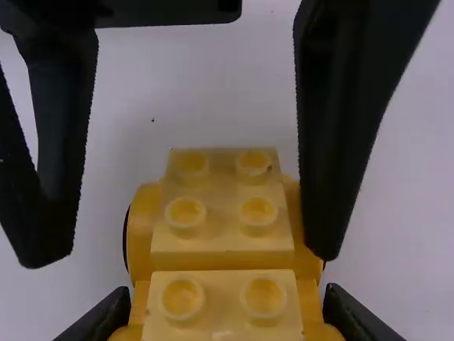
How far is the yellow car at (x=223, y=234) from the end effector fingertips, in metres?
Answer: 0.034 m
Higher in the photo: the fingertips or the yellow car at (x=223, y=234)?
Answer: the yellow car at (x=223, y=234)
